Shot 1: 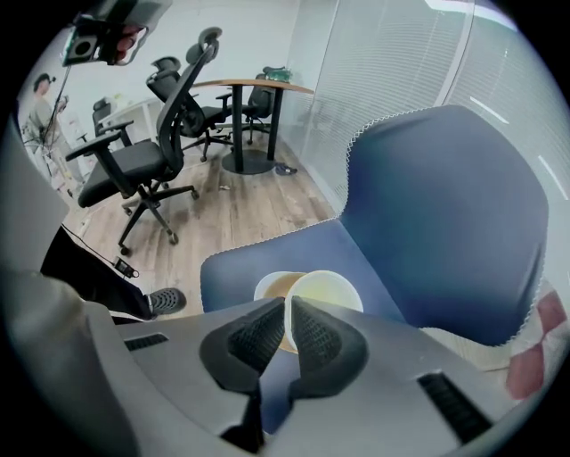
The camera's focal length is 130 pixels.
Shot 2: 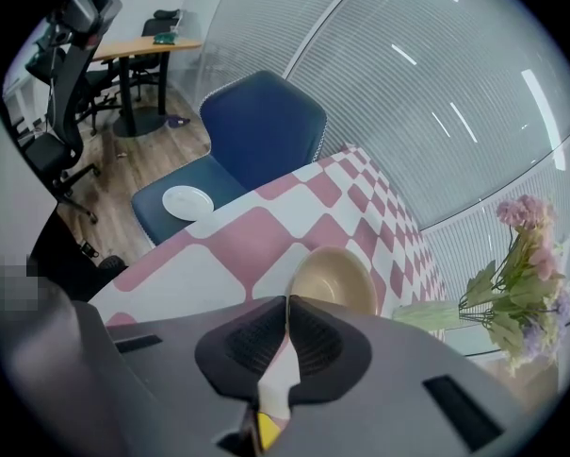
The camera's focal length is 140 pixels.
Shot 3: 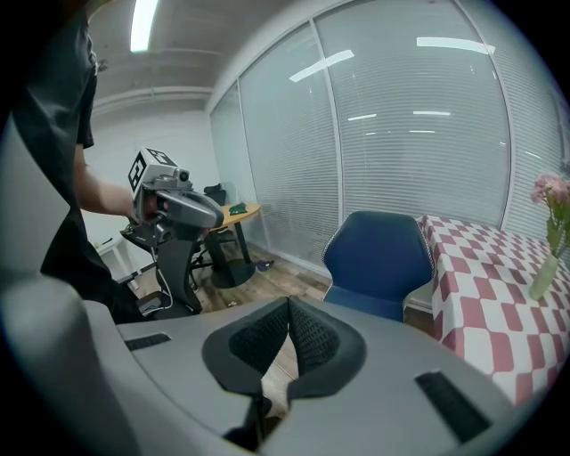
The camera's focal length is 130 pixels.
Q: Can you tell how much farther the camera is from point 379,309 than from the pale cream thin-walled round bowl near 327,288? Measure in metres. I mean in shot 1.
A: 0.126
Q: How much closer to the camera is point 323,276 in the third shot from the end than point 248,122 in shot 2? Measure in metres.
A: 0.275
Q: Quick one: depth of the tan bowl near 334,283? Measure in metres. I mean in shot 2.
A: 0.156
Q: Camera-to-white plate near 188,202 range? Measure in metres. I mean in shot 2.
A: 0.439
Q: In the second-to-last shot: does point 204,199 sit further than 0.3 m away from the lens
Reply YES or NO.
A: YES.
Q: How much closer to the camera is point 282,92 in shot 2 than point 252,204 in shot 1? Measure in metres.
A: 0.660
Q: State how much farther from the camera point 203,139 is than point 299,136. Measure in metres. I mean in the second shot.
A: 0.737
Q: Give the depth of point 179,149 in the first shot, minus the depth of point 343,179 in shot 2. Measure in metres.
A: 0.244
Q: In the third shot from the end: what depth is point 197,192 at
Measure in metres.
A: 0.923
